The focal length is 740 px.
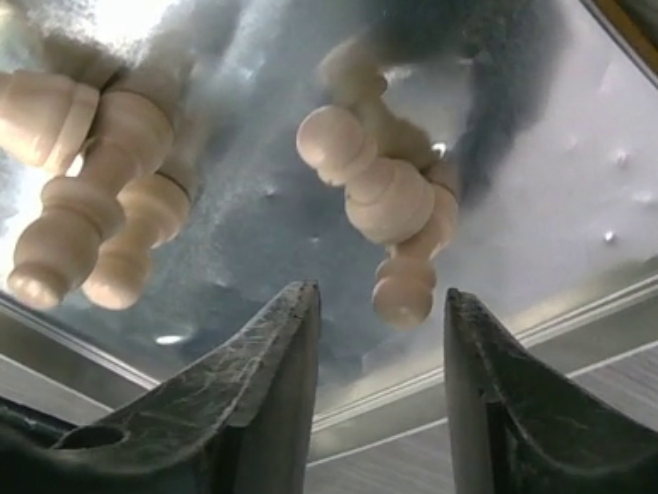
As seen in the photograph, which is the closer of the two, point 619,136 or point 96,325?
point 619,136

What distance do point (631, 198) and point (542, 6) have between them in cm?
4.6

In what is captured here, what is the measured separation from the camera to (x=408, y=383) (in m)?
0.20

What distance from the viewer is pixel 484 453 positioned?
74mm

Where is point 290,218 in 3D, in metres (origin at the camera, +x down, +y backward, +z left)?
(-0.006, -0.164, 0.008)

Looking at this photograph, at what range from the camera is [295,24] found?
0.12 m

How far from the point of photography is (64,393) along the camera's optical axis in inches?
10.22

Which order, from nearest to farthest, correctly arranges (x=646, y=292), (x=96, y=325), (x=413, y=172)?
(x=413, y=172) → (x=646, y=292) → (x=96, y=325)

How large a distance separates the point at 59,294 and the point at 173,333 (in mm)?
88

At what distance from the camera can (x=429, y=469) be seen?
252mm

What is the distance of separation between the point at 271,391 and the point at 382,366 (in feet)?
0.37

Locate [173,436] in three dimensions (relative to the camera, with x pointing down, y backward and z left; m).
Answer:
(0.018, -0.075, 0.015)

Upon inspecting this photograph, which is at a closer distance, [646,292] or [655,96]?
[655,96]

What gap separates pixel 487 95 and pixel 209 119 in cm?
5.4

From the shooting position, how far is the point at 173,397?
0.300 ft

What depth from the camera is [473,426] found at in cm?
8.5

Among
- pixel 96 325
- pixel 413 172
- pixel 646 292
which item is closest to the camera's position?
pixel 413 172

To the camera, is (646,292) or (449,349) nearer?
(449,349)

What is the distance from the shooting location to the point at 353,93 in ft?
0.44

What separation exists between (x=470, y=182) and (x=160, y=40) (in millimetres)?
64

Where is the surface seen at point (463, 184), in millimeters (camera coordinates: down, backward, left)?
(-12, -145, -27)

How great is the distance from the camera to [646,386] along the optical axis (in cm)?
18.9

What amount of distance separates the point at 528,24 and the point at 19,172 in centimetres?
11.5
